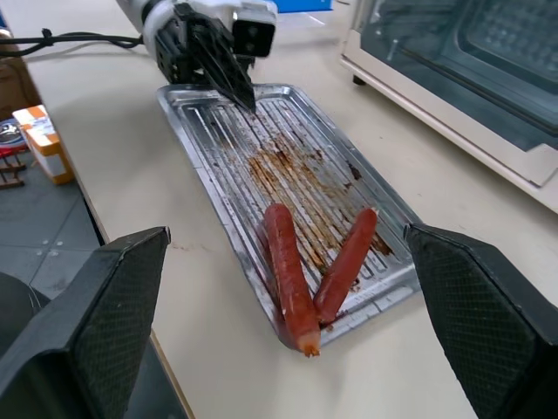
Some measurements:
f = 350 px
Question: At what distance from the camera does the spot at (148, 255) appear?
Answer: Close to 8.5 cm.

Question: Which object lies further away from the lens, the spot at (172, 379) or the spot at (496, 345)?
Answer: The spot at (172, 379) sits farther back.

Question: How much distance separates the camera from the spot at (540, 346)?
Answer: 5.6 cm.

